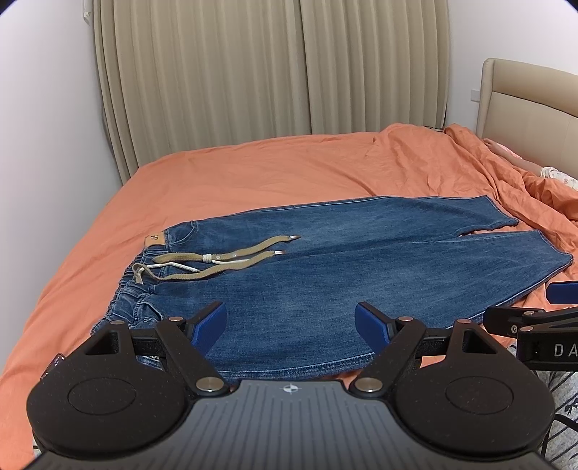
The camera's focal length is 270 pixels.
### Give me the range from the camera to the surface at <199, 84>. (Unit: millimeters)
That's 1375mm.

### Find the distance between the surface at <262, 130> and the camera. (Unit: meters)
1.628m from the camera.

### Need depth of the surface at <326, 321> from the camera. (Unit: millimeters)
It's 354mm away.

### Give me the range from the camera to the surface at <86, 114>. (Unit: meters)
Depth: 1.172m.

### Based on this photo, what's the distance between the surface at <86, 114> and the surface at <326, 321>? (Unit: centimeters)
Around 180.9cm, point to point.

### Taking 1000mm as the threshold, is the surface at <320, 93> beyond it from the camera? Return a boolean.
True

